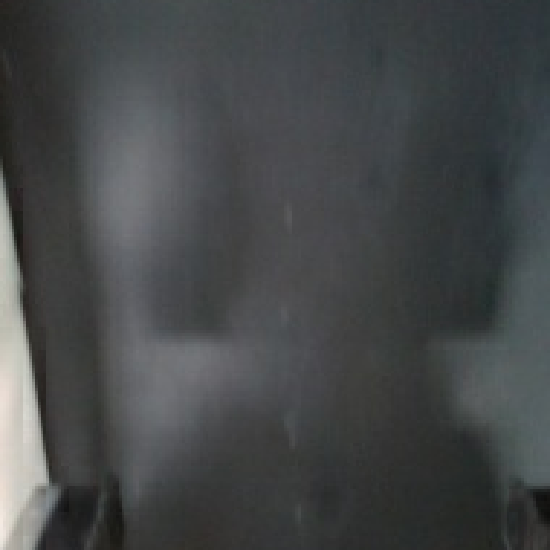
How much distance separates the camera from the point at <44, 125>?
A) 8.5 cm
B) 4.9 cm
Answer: A
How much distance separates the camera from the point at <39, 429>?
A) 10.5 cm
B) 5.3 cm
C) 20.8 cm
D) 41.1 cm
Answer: A
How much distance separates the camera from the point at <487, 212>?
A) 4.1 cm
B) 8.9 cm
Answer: B
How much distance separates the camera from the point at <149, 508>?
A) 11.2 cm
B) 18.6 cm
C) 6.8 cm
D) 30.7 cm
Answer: A
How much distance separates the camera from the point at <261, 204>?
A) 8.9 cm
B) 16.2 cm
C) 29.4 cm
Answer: A
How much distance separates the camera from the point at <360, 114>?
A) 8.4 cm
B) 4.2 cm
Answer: A
